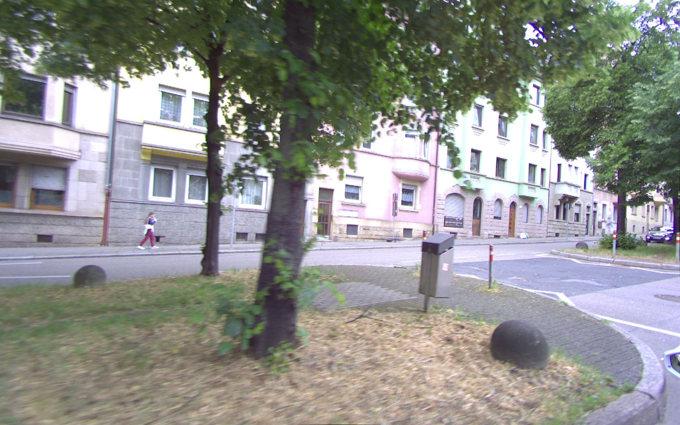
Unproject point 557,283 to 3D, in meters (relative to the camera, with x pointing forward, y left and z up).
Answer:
(7.65, -4.72, -1.45)

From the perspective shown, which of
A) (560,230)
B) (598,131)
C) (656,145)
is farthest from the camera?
(560,230)

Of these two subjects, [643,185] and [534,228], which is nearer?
[643,185]

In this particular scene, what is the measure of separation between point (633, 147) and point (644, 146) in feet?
2.55

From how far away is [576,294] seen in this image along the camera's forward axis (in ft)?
22.0

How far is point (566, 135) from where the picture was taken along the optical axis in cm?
1905

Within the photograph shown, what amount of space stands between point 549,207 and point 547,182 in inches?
88.0

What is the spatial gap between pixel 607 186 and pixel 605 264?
537 cm

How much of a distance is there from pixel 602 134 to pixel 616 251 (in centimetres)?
560

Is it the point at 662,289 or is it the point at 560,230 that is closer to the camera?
the point at 662,289

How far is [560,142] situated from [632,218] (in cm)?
3608

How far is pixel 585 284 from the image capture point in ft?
25.2

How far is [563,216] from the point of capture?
3388 cm

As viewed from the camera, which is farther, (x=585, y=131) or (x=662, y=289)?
(x=585, y=131)

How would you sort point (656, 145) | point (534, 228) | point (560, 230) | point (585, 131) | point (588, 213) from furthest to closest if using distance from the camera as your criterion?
point (588, 213) > point (560, 230) > point (534, 228) > point (585, 131) > point (656, 145)

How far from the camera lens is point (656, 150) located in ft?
43.8

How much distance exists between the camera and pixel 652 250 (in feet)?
48.6

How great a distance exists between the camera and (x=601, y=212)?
39309mm

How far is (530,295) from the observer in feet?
21.6

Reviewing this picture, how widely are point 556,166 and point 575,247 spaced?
19870 mm

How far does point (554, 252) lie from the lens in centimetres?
1465

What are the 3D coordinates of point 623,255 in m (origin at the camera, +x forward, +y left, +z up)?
(12.51, -10.07, -1.41)

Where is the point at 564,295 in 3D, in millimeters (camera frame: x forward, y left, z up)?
(6586, -4189, -1459)
